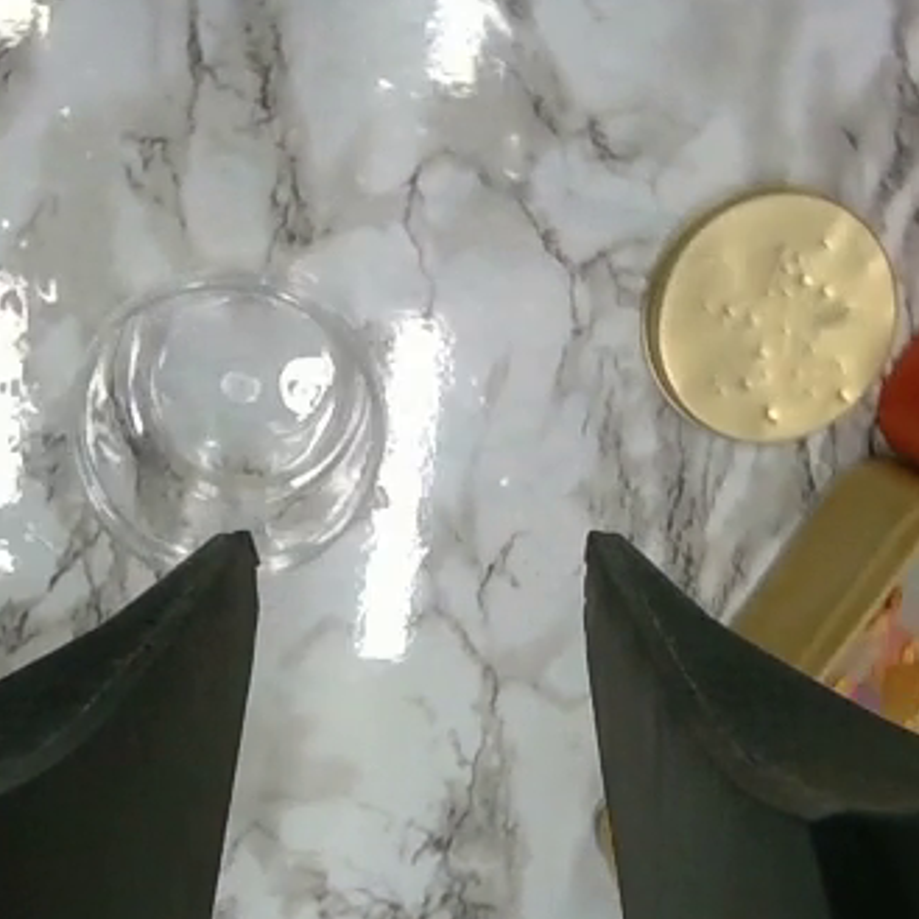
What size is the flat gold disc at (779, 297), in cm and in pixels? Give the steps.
Actual size: about 8.2 cm
Opposite edges: (712, 432), (828, 200)
Size in the image = sqrt((828 - 712)^2 + (432 - 200)^2) = 259 px
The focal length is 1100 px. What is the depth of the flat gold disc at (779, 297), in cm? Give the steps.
Distance = focal length * actual size / size in the image = 1100 * 8.2 / 259 = 34.8 cm
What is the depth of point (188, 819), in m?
0.112
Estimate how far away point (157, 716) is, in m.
0.102
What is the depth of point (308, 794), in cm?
38.4
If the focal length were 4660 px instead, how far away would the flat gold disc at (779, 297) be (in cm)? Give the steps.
Distance = focal length * actual size / size in the image = 4660 * 8.2 / 259 = 147.5 cm
